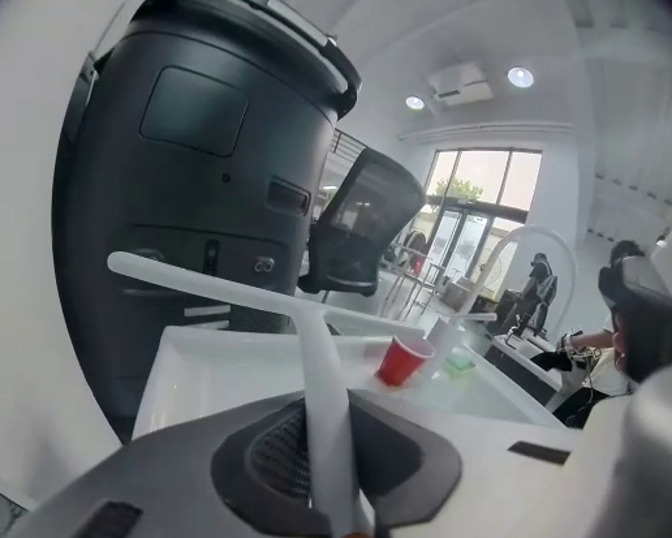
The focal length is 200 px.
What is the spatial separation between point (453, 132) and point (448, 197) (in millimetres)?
1878

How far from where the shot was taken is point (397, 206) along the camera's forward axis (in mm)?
847

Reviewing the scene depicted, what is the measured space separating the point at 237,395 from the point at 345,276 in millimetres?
770

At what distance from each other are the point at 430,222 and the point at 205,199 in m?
6.136

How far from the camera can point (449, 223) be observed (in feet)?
16.605

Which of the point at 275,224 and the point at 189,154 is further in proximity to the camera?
the point at 275,224

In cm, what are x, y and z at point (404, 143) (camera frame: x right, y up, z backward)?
(219.1, 403.1, -570.7)

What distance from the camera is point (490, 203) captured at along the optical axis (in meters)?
4.178

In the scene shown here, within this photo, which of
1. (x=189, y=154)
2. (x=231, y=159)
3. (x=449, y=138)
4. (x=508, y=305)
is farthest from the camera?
(x=449, y=138)

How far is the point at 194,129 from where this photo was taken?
238 millimetres

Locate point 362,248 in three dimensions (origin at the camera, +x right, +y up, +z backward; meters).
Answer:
(0.129, 0.102, -0.952)

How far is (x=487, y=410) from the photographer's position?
282mm

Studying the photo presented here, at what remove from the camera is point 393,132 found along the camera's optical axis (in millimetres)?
5448

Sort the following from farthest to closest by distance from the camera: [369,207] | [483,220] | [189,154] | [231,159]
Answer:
1. [483,220]
2. [369,207]
3. [231,159]
4. [189,154]

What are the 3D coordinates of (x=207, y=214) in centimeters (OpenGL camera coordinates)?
(-22.2, 10.0, -30.4)

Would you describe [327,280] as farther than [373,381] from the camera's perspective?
Yes

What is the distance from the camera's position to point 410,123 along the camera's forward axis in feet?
17.368

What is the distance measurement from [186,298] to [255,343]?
0.196m

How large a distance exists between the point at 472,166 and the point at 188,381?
6.582 meters

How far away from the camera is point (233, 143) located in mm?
290

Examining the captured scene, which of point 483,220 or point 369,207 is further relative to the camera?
point 483,220

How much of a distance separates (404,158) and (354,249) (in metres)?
6.449

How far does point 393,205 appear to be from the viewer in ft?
2.745
